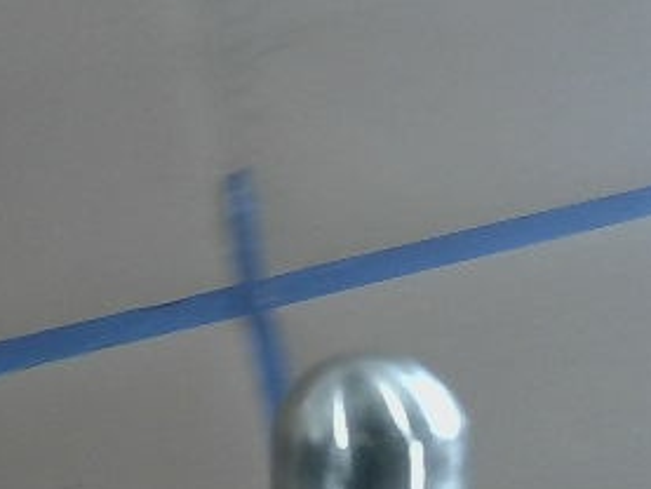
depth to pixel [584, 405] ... 36.0 centimetres
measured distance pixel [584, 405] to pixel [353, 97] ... 12.6 centimetres
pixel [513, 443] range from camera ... 35.2 centimetres
